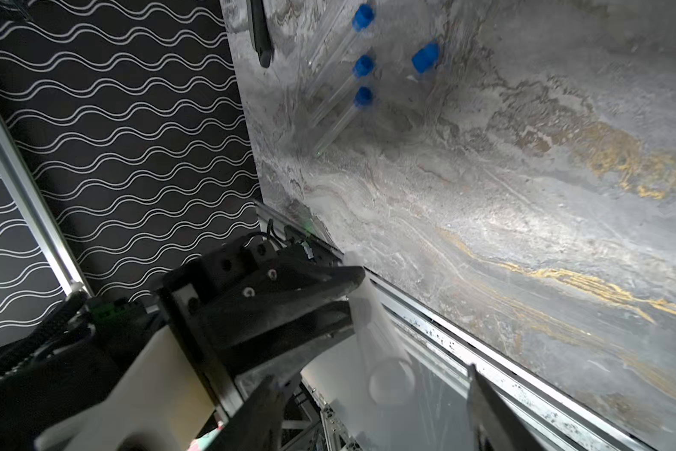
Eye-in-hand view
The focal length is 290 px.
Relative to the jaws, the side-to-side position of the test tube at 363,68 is 0.02 m left.
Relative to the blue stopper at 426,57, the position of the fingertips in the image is lower.
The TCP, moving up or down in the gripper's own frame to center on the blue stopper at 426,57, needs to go 0.10 m up.
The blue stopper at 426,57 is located 0.24 m from the end effector's fingertips.
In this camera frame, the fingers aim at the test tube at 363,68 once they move up.
